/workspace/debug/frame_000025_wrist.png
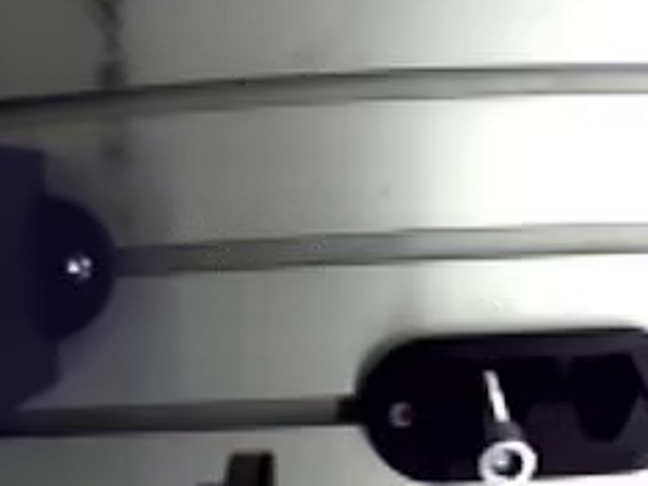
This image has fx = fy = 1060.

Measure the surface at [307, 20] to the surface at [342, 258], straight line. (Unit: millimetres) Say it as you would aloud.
seventy-five millimetres
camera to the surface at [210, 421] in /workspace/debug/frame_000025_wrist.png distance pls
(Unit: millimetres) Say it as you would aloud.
three hundred thirty-seven millimetres
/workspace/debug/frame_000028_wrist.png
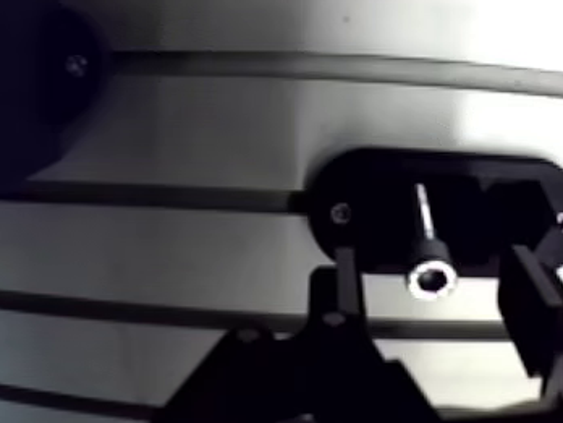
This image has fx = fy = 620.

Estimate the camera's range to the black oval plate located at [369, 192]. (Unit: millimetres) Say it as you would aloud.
two hundred sixteen millimetres
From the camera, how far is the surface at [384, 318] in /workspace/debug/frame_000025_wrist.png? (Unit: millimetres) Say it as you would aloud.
three hundred twenty-seven millimetres
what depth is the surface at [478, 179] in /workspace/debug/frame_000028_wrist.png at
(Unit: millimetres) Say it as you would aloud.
two hundred twelve millimetres
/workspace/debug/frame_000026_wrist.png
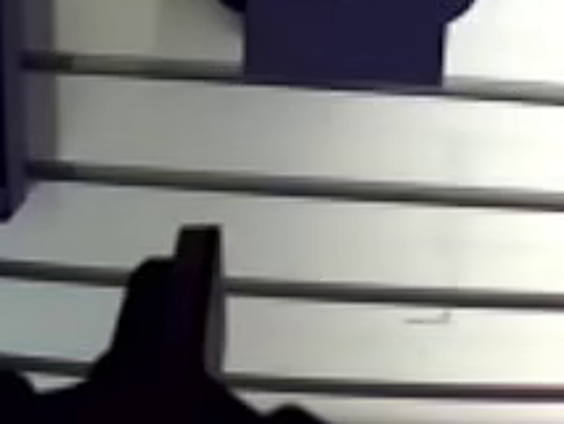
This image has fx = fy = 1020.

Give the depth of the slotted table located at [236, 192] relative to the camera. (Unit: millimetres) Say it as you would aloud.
four hundred sixty-three millimetres
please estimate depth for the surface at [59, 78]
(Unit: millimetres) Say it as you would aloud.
four hundred forty-five millimetres
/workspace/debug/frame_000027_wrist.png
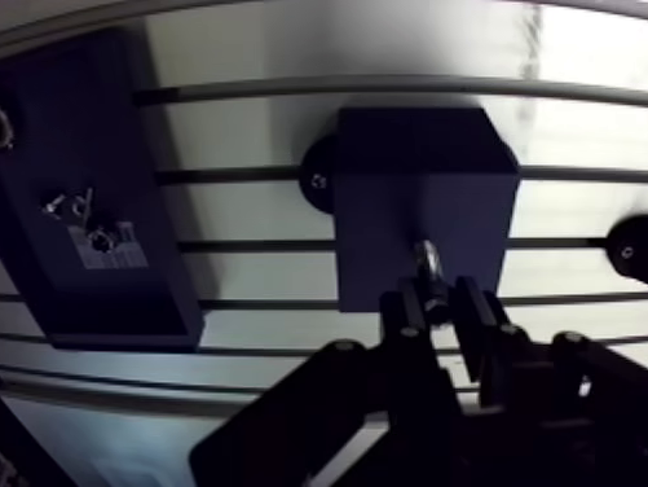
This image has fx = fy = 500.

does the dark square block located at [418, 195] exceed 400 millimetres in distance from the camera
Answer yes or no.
no
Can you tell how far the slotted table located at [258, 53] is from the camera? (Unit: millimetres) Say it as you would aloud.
two hundred twenty-nine millimetres
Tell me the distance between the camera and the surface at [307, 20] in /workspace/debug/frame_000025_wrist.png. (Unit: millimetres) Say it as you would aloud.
three hundred twenty-three millimetres
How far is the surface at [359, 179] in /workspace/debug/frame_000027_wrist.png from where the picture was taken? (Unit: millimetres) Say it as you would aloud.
one hundred ninety millimetres
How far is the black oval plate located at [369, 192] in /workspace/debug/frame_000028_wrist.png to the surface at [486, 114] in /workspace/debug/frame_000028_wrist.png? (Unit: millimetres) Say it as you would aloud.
fifty-one millimetres
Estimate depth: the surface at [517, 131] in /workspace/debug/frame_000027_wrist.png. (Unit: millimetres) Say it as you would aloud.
two hundred forty-four millimetres
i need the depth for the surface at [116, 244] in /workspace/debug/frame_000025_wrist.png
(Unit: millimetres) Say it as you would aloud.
three hundred twenty-eight millimetres
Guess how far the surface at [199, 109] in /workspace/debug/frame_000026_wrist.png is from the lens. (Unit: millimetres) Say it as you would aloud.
four hundred forty-nine millimetres
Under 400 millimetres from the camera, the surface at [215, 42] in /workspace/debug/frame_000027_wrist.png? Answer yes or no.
yes
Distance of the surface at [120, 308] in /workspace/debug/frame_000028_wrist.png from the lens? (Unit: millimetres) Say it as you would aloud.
two hundred fifty-five millimetres
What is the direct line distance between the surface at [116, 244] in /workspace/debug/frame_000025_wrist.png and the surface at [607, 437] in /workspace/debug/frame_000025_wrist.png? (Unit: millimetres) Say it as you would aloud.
one hundred sixty millimetres
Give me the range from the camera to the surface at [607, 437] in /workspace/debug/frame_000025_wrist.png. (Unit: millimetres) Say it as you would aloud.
two hundred ninety-seven millimetres
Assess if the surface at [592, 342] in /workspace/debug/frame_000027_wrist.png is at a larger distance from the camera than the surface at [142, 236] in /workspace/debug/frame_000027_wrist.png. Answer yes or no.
no
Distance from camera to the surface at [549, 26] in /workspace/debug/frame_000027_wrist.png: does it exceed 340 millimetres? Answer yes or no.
no
